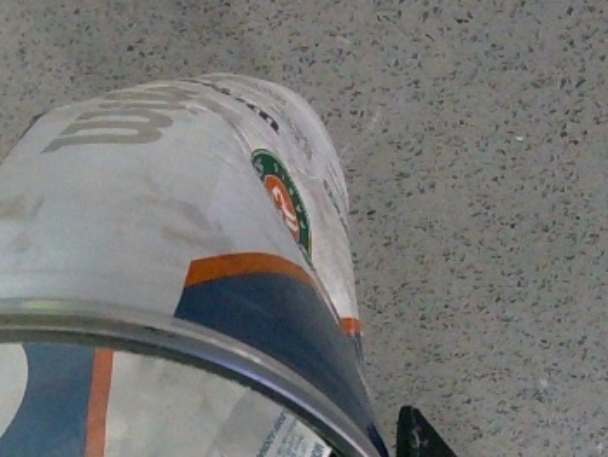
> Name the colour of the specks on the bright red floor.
The floor is grey, not red; its specks are mostly dark.
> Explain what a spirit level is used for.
It is used to check whether a surface is perfectly horizontal or vertical.
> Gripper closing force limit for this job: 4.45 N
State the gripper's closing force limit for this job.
4.45 N
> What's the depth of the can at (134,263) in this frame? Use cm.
7.3
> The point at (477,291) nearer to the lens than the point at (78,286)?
No.
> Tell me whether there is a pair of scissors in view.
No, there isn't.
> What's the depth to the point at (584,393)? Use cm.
32.3
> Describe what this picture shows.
A mostly white, rounded object with navy and orange bands and a round green-and-orange logo is seen up close, with a curved metallic rim in front and a speckled grey floor behind.
